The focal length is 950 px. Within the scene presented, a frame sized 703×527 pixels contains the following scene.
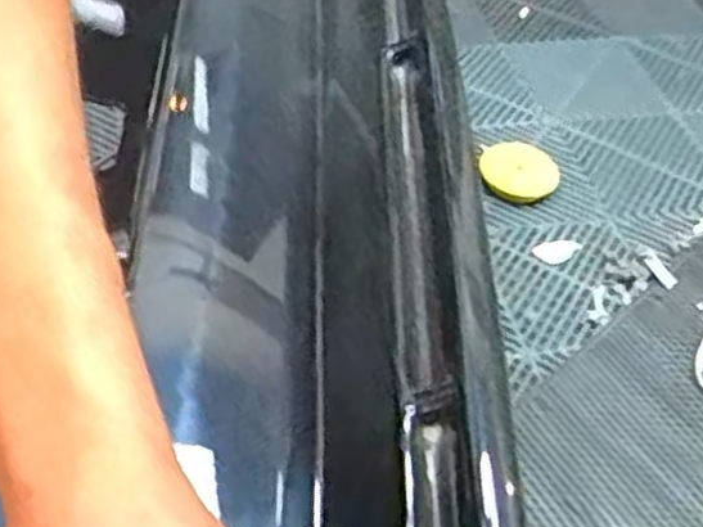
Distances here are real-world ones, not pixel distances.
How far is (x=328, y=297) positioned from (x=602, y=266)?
2.352 ft

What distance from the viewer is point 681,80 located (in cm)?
149.7

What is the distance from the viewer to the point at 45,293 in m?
0.229

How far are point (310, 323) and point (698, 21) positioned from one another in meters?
1.337

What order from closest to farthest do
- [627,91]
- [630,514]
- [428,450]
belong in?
[428,450], [630,514], [627,91]

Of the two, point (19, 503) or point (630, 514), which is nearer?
point (19, 503)

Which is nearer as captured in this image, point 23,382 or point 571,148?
point 23,382

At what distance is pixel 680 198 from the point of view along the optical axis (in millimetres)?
1276

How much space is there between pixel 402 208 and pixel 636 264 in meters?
0.741

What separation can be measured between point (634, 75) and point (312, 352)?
1.126 meters

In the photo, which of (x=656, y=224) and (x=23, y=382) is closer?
(x=23, y=382)

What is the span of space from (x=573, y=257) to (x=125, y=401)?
3.222 feet

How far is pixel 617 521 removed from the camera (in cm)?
89.6

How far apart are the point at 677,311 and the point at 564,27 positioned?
64.6 centimetres

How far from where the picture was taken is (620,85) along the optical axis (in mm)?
1479

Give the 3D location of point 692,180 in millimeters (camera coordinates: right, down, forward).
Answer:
(460, -111, 1308)

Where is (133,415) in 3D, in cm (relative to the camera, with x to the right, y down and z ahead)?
(-5.3, 3.7, 22.5)

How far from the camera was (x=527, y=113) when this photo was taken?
1355 millimetres

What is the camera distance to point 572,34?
1.556 metres

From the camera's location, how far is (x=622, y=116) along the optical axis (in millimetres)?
1442

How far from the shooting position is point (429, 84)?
0.534 m

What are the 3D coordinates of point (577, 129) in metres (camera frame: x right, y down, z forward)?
(0.314, -0.187, 1.346)

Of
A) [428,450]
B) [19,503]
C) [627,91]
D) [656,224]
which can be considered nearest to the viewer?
[19,503]
